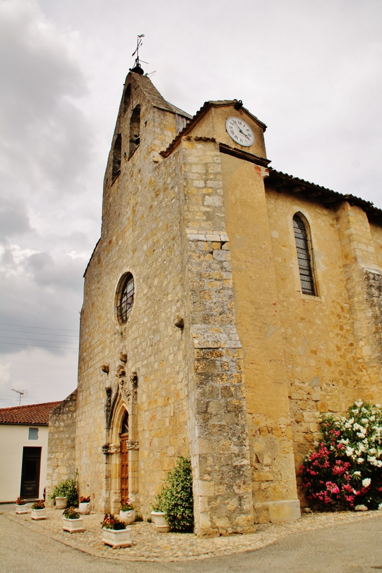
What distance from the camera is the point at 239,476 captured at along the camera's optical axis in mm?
6734

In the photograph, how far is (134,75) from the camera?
591 inches

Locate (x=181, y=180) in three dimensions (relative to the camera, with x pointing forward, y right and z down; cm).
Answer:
(919, -20, -222)

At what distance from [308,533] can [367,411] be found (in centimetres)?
367

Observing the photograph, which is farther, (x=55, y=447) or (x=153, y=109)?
(x=55, y=447)

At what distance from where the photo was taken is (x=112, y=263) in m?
13.9

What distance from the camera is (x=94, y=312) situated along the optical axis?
1502 centimetres

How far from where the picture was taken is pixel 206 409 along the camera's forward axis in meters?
6.98

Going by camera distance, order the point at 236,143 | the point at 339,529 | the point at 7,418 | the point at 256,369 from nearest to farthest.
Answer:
the point at 339,529 < the point at 256,369 < the point at 236,143 < the point at 7,418

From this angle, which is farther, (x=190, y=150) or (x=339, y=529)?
(x=190, y=150)

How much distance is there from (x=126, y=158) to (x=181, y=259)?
645 cm

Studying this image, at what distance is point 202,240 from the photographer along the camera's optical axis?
8.37 m

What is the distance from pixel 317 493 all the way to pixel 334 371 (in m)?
2.79

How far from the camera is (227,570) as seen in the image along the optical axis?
16.2ft

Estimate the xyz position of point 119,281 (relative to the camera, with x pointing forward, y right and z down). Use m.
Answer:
(13.02, -2.13, -0.16)

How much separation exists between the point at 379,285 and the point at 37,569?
9343 mm

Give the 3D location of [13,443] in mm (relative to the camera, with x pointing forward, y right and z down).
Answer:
(23594, -9567, 8465)

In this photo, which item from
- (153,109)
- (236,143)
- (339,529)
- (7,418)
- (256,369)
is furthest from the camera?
(7,418)

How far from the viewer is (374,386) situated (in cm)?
1006

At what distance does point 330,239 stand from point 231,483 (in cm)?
733

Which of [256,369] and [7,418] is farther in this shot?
[7,418]

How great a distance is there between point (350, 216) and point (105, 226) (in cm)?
810

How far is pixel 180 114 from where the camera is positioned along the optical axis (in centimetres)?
1291
